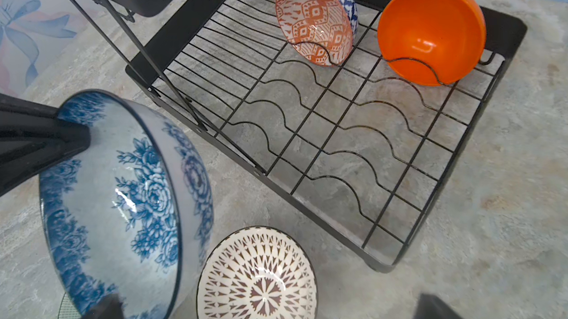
<question>Is the horizontal gap from the white bowl near (128, 213) to the left edge bigger than half the image width?
(A) no (B) yes</question>
<answer>(A) no</answer>
<question>Moving the white bowl near (128, 213) which way, right or left, would make it less off-centre in the picture?
(A) left (B) right</question>
<answer>(B) right</answer>
